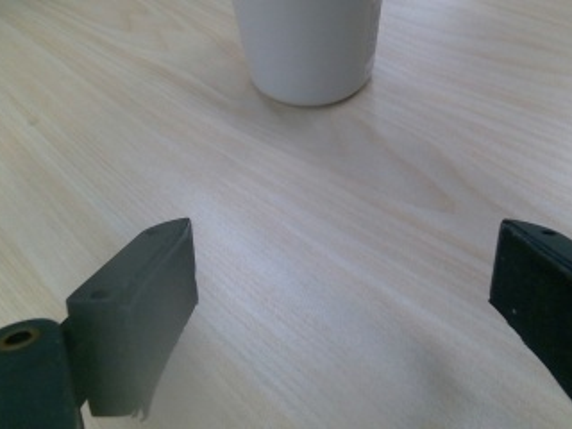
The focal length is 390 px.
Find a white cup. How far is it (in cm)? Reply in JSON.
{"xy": [308, 38], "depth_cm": 17.0}
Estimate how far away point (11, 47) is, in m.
0.261
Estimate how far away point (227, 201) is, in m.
0.175
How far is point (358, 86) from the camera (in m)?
0.203
